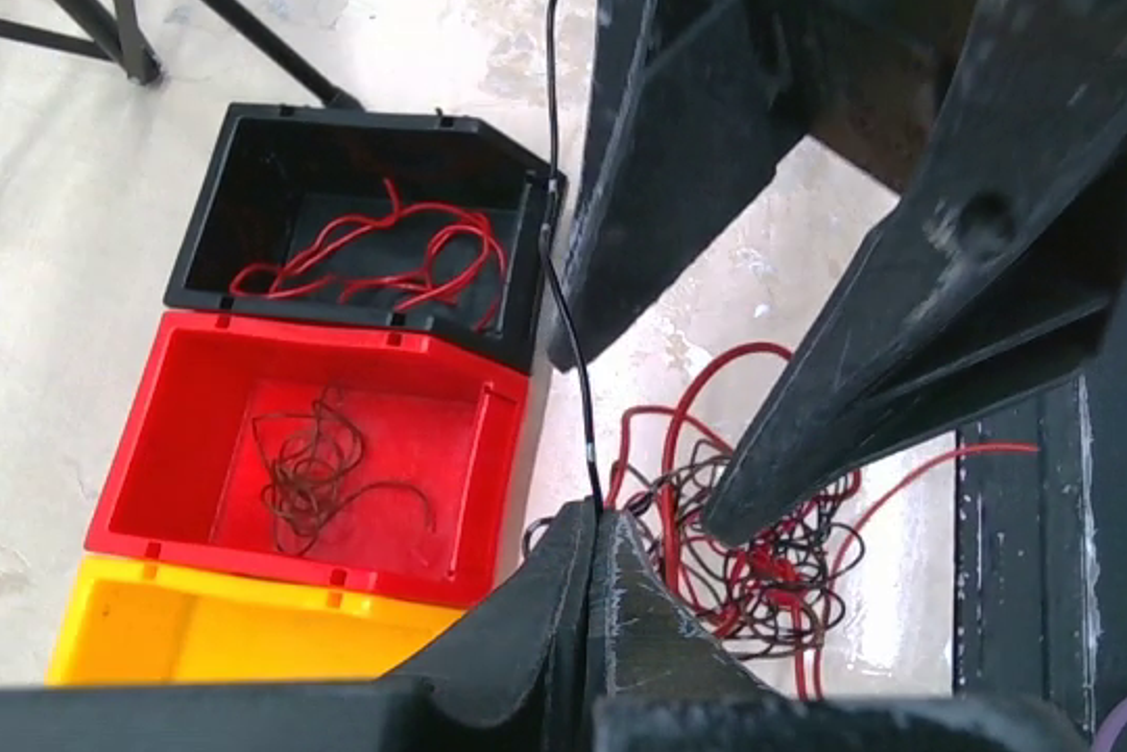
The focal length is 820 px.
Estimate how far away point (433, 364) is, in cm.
39.6
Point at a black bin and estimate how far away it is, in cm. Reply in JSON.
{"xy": [291, 170], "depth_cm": 47.3}
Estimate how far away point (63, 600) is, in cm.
43.9
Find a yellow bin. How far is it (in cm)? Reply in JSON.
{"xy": [149, 623], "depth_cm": 39.6}
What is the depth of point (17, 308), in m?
0.496
